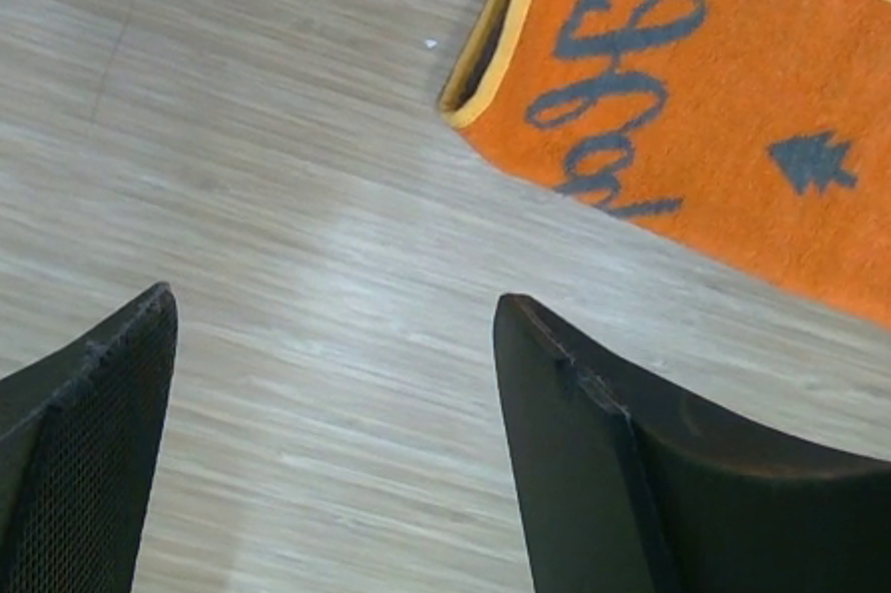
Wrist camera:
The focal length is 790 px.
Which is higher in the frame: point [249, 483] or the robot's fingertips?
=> the robot's fingertips
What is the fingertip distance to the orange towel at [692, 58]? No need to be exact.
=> approx. 8in
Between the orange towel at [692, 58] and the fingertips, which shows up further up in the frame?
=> the orange towel at [692, 58]
